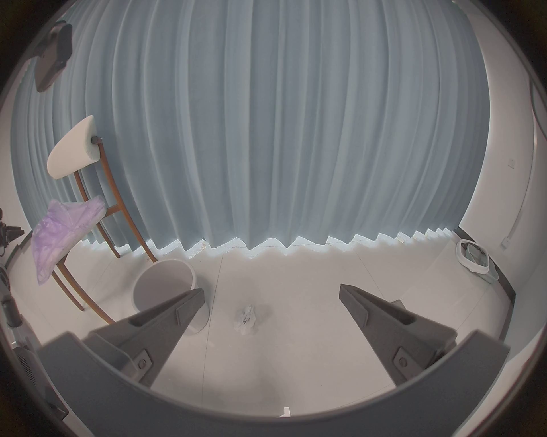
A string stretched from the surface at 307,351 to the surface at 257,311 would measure 242 mm.
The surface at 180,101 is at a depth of 419 mm.
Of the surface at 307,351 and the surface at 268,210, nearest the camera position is the surface at 307,351.
